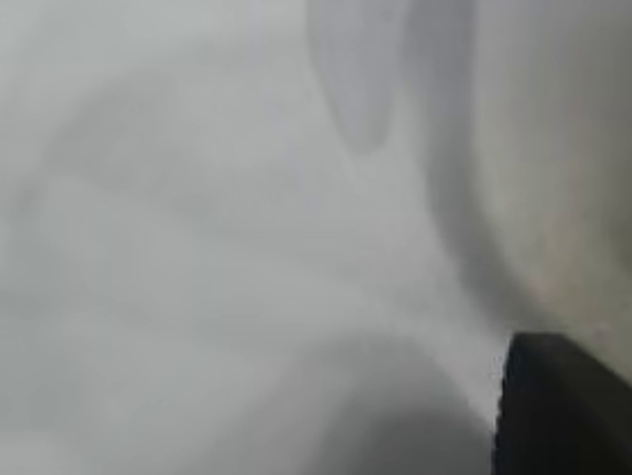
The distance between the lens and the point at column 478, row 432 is 15 cm.
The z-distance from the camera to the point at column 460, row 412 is 15 cm.
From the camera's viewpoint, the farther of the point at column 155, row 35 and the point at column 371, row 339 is the point at column 155, row 35.
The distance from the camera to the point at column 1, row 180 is 17 cm.
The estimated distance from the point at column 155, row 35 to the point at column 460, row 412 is 7 cm.
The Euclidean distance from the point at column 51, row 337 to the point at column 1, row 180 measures 3 cm.
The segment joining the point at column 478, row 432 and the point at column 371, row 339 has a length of 2 cm.
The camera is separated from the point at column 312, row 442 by 15 cm.
